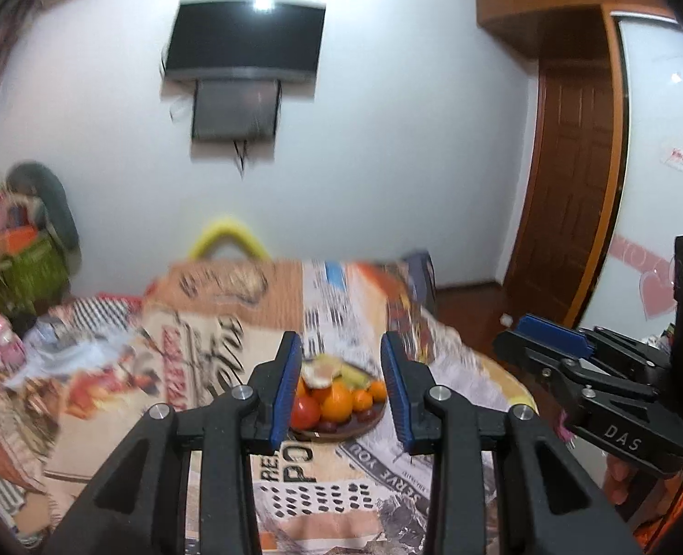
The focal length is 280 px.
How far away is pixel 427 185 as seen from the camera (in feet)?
5.201

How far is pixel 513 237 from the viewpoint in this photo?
77.84 inches

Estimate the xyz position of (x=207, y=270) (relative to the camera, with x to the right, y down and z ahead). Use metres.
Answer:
(-0.325, -0.016, 0.635)

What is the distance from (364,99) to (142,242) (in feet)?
4.446

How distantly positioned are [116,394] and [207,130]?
3.682 ft

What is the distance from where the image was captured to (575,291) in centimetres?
145.7

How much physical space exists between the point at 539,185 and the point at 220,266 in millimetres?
2148

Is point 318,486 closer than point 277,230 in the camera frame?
Yes

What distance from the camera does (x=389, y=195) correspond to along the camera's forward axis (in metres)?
1.536

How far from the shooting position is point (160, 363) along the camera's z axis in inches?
15.33

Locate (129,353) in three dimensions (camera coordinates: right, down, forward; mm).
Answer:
(-341, 126, 351)

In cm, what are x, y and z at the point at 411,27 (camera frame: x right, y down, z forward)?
(39.8, -141.4, 110.3)

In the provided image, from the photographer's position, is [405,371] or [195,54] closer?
[405,371]

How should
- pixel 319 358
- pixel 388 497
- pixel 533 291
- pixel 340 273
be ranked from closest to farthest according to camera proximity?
pixel 388 497
pixel 319 358
pixel 340 273
pixel 533 291

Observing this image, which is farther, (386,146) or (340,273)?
(386,146)

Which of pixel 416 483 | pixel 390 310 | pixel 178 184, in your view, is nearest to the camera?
pixel 416 483

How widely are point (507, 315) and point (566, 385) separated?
2116 millimetres

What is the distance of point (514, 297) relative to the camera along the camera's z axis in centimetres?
201.5

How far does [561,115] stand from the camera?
4.332ft

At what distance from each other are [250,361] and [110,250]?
124.3 centimetres

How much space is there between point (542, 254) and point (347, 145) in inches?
63.24

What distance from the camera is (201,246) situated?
127.0 cm

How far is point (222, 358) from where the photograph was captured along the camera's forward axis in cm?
43.8
